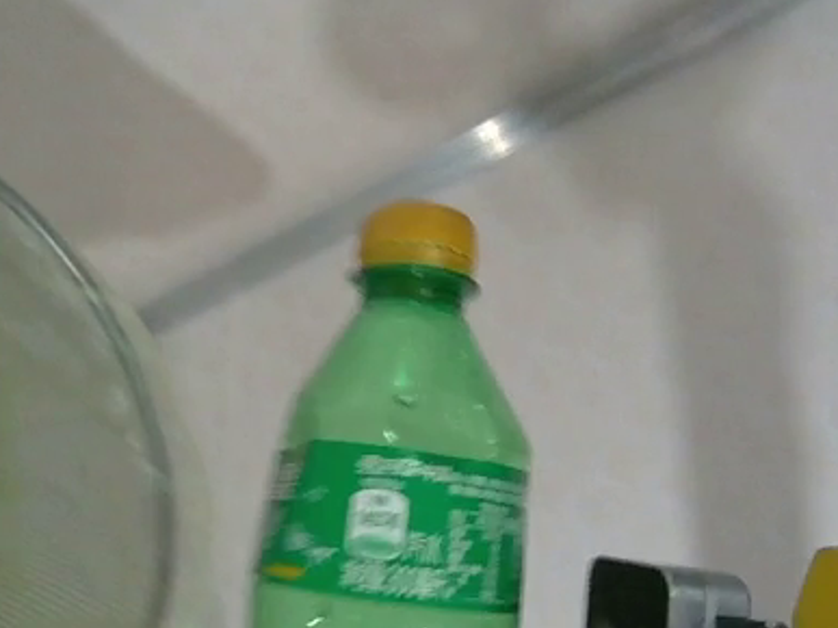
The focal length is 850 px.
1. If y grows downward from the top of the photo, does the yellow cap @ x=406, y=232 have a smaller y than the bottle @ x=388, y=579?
Yes
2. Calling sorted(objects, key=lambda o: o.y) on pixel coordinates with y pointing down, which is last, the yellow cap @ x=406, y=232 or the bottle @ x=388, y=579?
The bottle
